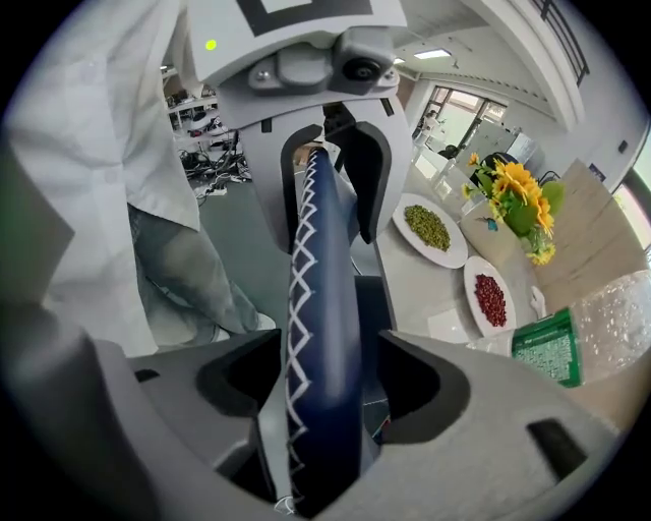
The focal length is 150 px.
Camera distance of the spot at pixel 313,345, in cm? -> 4.1
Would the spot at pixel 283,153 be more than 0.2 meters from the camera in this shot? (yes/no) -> No.
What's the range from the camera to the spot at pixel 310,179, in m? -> 0.088
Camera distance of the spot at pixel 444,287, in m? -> 0.170
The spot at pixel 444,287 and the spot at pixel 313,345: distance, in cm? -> 20.3
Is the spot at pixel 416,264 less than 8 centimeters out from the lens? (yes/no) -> No.
